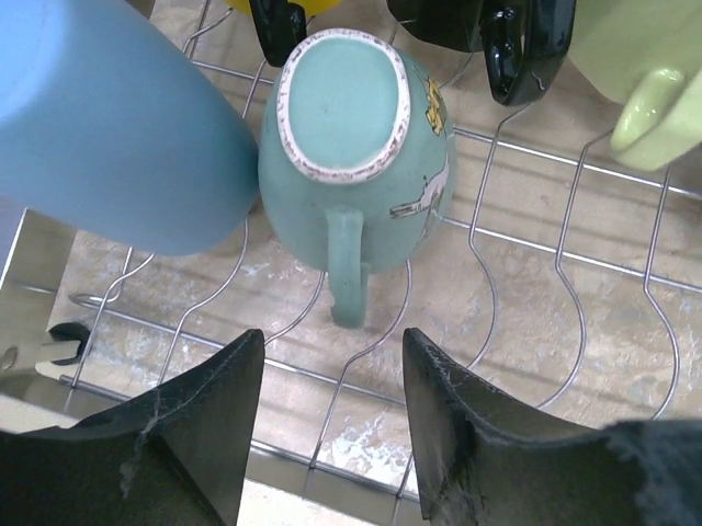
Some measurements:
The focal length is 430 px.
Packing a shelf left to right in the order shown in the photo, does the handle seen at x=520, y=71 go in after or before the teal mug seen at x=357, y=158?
after

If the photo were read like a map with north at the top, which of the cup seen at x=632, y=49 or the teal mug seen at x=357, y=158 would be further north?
the cup

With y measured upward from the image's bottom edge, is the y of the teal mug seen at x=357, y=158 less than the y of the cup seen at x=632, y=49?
yes

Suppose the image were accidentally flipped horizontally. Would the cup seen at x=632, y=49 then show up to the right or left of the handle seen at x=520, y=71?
left

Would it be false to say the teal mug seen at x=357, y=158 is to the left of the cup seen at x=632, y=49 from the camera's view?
no

